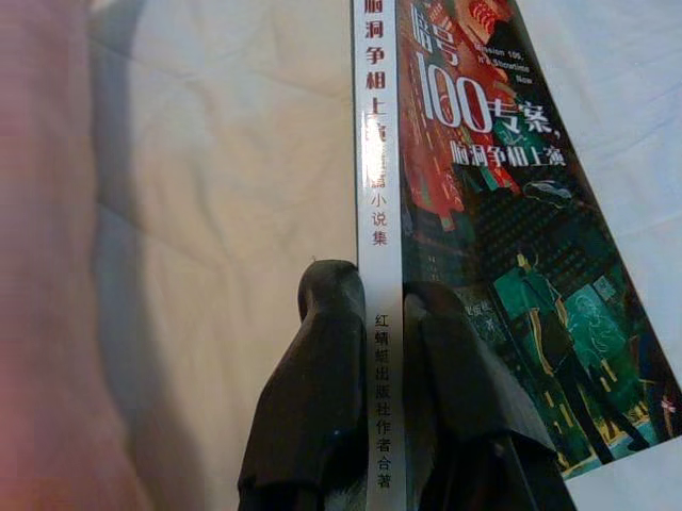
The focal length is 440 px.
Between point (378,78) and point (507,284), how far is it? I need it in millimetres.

101

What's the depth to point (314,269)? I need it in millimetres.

97

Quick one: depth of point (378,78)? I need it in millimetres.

103

